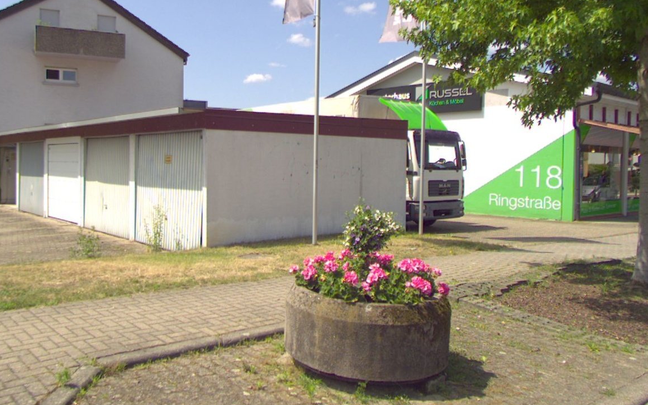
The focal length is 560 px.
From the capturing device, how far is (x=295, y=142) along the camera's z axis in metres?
10.6

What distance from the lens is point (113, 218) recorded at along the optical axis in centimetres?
1186

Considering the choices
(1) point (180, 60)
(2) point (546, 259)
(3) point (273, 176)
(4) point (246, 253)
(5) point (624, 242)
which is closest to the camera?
(4) point (246, 253)

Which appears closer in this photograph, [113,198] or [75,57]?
[113,198]

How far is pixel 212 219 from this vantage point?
9294mm

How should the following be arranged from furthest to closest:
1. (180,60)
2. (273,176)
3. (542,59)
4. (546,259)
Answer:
(180,60), (273,176), (546,259), (542,59)

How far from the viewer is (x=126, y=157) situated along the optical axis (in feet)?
37.5

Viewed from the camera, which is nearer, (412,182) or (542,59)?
(542,59)

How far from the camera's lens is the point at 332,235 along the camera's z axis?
10923 millimetres

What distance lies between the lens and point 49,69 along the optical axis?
95.1 ft

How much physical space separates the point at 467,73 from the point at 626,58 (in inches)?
95.5

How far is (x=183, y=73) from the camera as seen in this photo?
1152 inches

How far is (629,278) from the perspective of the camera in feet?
25.1

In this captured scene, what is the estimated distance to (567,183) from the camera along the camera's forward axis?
64.8 ft

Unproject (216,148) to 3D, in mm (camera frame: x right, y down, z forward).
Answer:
(-1824, -875, 9247)

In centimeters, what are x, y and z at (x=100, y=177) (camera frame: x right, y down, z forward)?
(-516, -54, 1236)

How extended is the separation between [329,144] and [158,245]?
3877 millimetres

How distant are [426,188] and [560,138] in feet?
25.8

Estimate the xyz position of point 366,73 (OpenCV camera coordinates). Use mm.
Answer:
(1798, -5425, 24761)

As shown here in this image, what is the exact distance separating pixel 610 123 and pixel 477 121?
4.41 m

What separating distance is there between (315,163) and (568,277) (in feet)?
15.1

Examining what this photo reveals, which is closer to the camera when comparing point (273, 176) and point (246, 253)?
point (246, 253)

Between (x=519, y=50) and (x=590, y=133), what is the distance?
52.2 feet
